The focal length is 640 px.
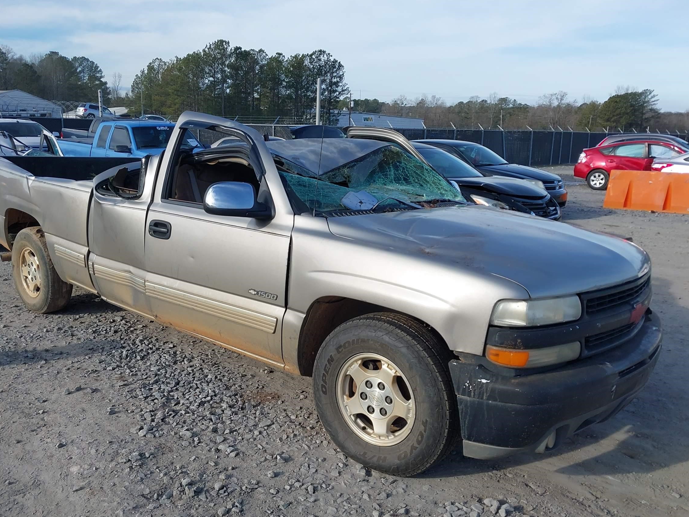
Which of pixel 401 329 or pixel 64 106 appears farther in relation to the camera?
pixel 64 106

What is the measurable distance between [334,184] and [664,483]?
2497 millimetres

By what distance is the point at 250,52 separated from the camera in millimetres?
11443

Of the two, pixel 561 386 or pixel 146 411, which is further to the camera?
pixel 146 411

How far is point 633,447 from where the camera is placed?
149 inches

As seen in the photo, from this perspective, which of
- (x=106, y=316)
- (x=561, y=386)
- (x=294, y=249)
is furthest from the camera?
(x=106, y=316)

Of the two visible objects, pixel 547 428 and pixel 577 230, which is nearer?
pixel 547 428

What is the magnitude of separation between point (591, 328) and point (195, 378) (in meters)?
2.78

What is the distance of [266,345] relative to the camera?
12.7 feet

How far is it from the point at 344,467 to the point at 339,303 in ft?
2.92

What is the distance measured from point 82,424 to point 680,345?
15.7 feet

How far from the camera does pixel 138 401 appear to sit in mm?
4203

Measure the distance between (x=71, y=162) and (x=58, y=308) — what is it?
2.23 metres

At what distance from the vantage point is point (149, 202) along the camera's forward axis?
4555 mm

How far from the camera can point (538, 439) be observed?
294cm

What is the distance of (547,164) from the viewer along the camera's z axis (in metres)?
30.5

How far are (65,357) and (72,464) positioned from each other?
176 centimetres

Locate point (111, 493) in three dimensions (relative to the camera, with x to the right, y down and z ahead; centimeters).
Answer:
(-116, 116, 314)

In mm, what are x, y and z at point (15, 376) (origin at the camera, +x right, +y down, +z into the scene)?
(-2386, 859, 4577)

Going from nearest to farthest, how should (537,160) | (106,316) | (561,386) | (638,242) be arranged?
(561,386), (106,316), (638,242), (537,160)

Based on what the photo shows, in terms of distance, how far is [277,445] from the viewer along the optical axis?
368cm

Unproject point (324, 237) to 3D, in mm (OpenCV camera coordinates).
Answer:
(-109, -114, 3505)

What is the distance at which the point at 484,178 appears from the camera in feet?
37.3
